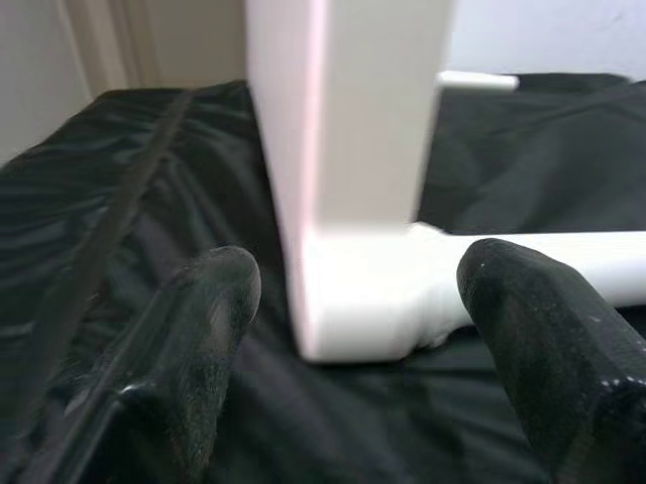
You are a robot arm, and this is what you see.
Tell me: pixel <297, 469> or pixel <369, 340>, which is nearer the camera?

pixel <297, 469>

Work out how far pixel <340, 461> is from the camera's viewpoint. Roughly is fine.

roughly 0.11 meters

Less than 0.05 meters from the camera: is that where pixel <358, 436> is?

no

Which is the far one, pixel <488, 294> or pixel <416, 409>?

pixel <416, 409>

how far away is pixel <364, 89> from the camera in this shot
Roughly is fine.

roughly 0.12 meters

what's the real distance pixel <416, 409> to pixel <297, 469>
Roughly is fine.

roughly 0.04 meters

Could you tell me how far apart pixel <369, 340> and pixel <358, 436> really are? Roughly is fine.

roughly 0.03 meters

